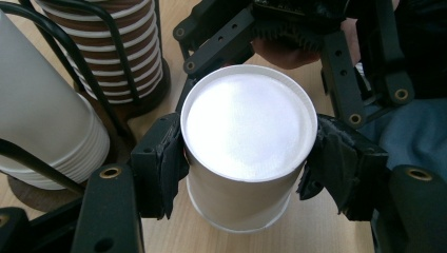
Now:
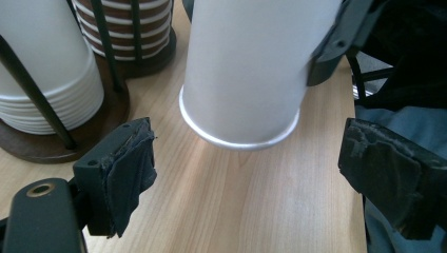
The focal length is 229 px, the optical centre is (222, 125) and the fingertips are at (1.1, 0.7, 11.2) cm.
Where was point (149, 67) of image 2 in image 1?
[147, 104]
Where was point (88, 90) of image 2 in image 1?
[94, 144]
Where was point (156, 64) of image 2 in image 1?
[154, 100]
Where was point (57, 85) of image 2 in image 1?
[66, 153]
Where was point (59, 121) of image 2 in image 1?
[70, 179]
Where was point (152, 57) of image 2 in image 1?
[149, 94]
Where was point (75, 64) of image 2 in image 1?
[79, 130]
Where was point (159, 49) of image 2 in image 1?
[154, 85]
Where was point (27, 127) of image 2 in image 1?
[48, 186]
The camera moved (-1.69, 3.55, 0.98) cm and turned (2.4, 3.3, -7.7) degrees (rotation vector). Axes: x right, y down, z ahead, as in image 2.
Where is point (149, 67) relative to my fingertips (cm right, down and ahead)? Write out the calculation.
Same point in image 1: (147, 104)
Lens distortion: small
Corrected for the turn = (147, 104) rotated by (-2.4, -3.3, 7.7) degrees = (135, 102)
Disparity in y = 102 - 67 = 35 px
Pixels from centre = 102 - 125 = -23 px
Depth = (focal length * move down - pixels from centre * move ahead) / disparity = (229 * 3.55 - (-23) * 0.98) / 35 = (812.95 - (-22.54)) / 35 = 835.49 / 35 = 23.9 cm
Right of the camera = (x - centre x) * depth / focal length = (149 - 222) * 23.9 / 229 = -7.6 cm
Down from the camera = (y - centre y) * depth / focal length = (67 - 125) * 23.9 / 229 = -6.1 cm
From the fingertips = (right, down, depth) - fingertips = (-7.6, -6.1, 23.9) - (1.1, 0.7, 11.2) = (-8.7, -6.8, 12.7) cm
If I closed now, would that point be between the fingertips? no
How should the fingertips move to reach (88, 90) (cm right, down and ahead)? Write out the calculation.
Same point in image 1: (94, 144)
Lens distortion: small
Corrected for the turn = (94, 144) rotated by (-2.4, -3.3, 7.7) degrees = (74, 136)
Disparity in y = 136 - 90 = 46 px
Pixels from centre = 136 - 125 = 11 px
Depth = (focal length * move down - pixels from centre * move ahead) / disparity = (229 * 3.55 - 11 * 0.98) / 46 = (812.95 - 10.78) / 46 = 802.17 / 46 = 17.4 cm
Right of the camera = (x - centre x) * depth / focal length = (88 - 222) * 17.4 / 229 = -10.2 cm
Down from the camera = (y - centre y) * depth / focal length = (90 - 125) * 17.4 / 229 = -2.7 cm
From the fingertips = (right, down, depth) - fingertips = (-10.2, -2.7, 17.4) - (1.1, 0.7, 11.2) = (-11.3, -3.4, 6.2) cm
If I closed now, would that point be between the fingertips? no
